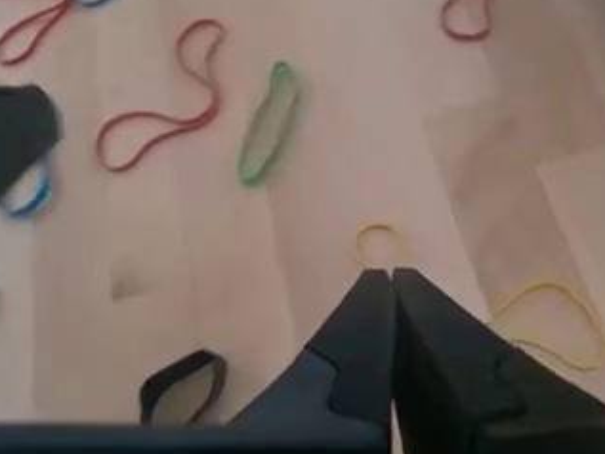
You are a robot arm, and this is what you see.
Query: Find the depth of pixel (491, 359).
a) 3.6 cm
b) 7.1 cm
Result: b
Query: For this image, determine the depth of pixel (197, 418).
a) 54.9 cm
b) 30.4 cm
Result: b
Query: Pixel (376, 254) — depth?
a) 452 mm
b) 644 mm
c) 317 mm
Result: c
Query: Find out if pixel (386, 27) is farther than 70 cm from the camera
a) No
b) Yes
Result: a
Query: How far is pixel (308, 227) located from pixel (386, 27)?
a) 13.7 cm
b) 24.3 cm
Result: a
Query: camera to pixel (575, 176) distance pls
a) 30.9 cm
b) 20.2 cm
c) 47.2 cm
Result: a
